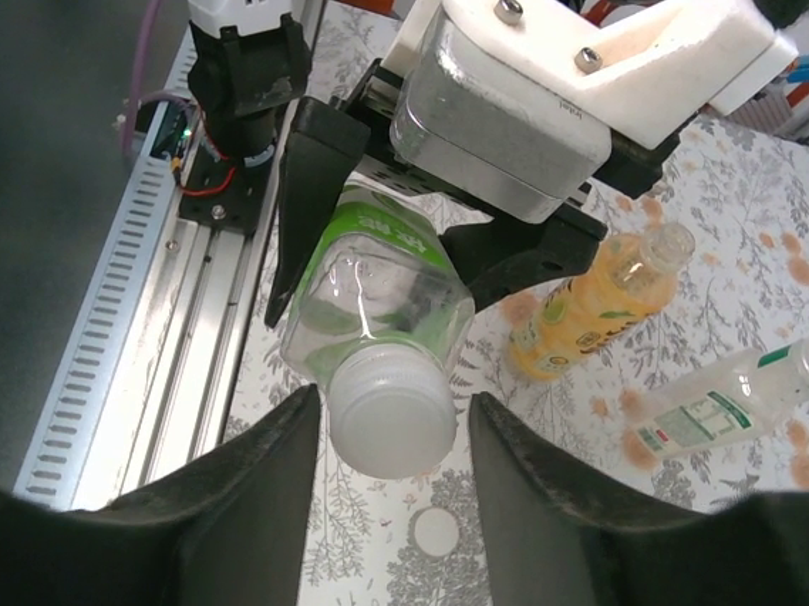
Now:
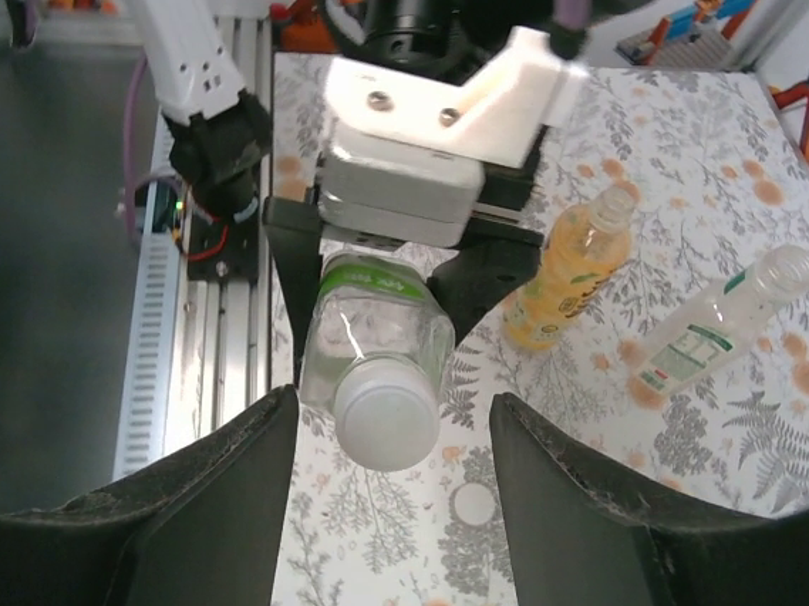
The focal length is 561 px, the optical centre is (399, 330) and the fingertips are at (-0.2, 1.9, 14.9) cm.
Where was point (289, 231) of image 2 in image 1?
[324, 146]
